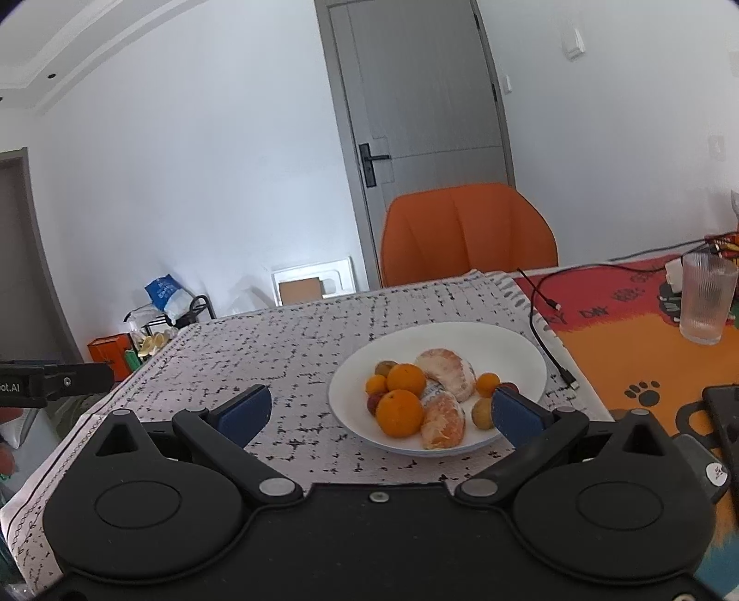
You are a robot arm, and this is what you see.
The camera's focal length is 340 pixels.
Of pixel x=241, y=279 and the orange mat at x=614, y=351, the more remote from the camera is pixel x=241, y=279.
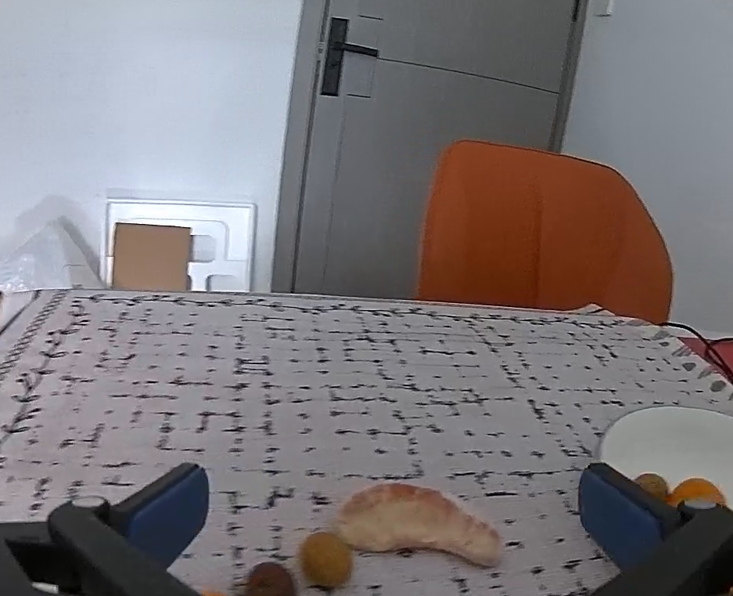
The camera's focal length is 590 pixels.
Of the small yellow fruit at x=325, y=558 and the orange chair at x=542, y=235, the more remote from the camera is the orange chair.
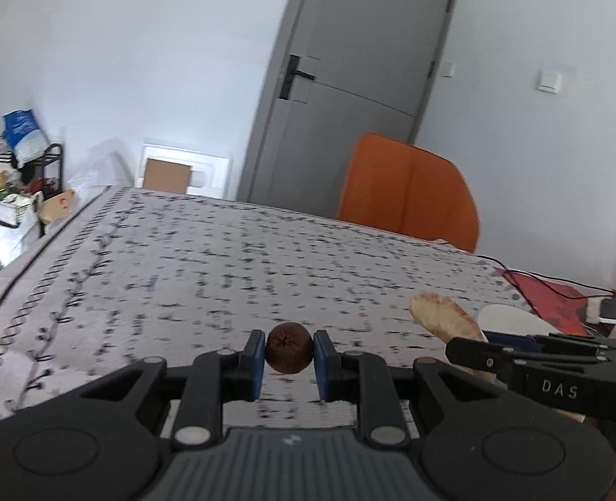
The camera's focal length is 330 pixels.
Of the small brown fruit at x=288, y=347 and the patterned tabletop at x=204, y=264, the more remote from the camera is the patterned tabletop.
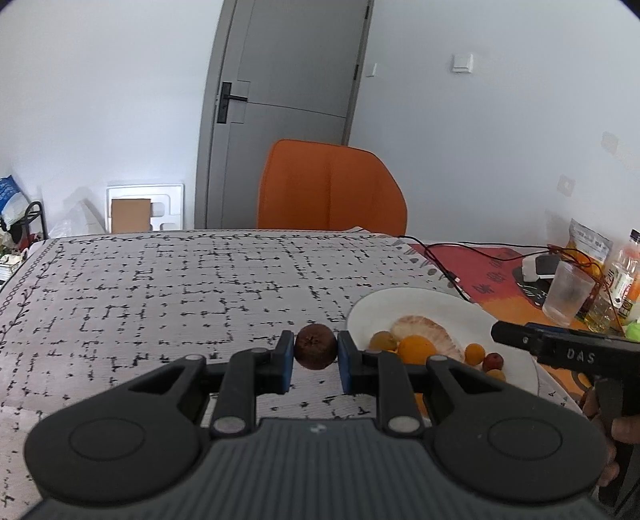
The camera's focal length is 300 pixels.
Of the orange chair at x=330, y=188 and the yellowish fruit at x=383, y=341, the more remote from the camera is the orange chair.
